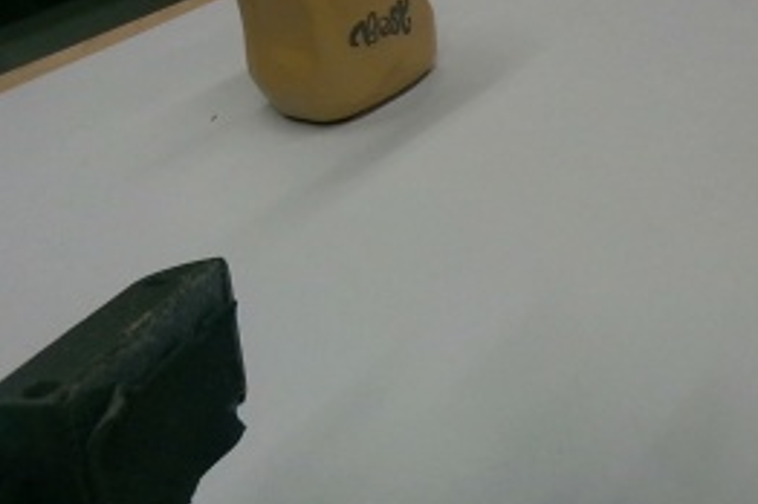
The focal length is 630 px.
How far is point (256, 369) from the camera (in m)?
0.173
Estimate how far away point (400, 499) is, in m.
0.140
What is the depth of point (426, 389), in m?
0.161
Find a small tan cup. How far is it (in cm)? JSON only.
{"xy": [339, 21], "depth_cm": 23.9}
